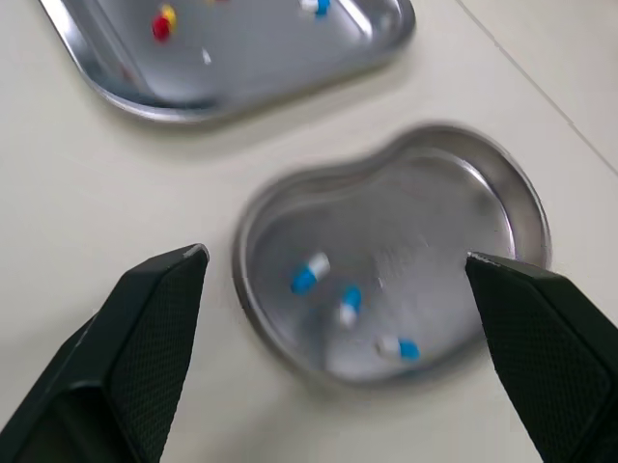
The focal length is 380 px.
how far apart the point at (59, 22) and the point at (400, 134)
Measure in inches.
7.0
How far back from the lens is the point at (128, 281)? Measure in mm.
73
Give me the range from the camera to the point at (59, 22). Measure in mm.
176
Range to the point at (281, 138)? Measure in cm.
20.6
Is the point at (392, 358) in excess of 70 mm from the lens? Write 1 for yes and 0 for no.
1
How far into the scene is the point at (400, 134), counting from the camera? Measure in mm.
209
